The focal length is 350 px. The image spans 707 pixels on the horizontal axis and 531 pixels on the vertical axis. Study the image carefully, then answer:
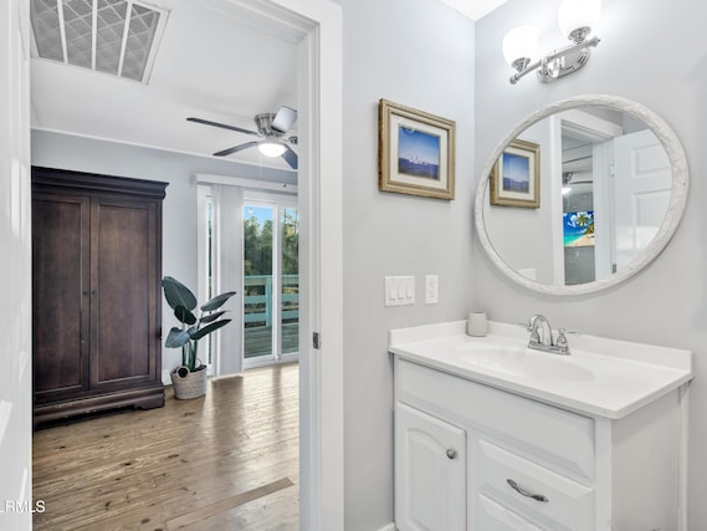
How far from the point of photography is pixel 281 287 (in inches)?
181

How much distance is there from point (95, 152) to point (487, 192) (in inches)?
141

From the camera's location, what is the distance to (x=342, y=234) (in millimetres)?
1358

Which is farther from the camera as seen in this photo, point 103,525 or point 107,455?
point 107,455

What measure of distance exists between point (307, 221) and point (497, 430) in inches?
37.6

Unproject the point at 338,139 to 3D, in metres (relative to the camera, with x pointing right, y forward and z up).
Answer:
(-0.06, 1.34, 0.48)

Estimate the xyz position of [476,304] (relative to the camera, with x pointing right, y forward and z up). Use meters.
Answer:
(0.63, 1.82, -0.20)

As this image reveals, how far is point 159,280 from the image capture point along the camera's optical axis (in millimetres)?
3081

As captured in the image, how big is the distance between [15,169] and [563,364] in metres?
1.64

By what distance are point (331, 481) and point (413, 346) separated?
603mm

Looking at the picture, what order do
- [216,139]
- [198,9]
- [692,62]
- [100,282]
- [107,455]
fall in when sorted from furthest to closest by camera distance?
[216,139] → [100,282] → [107,455] → [198,9] → [692,62]

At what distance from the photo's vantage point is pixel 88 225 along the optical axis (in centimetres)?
275

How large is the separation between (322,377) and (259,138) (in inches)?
104

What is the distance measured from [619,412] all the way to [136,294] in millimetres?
3263

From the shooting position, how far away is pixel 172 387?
3.58 meters

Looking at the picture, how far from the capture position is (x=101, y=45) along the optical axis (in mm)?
1917

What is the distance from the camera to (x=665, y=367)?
120cm

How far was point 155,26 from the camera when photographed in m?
1.77

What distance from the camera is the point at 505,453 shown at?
1091 mm

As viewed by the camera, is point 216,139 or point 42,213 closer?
point 42,213

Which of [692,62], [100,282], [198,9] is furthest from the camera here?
[100,282]

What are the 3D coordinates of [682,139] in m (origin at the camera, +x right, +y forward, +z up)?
(1.09, 1.20, 0.42)
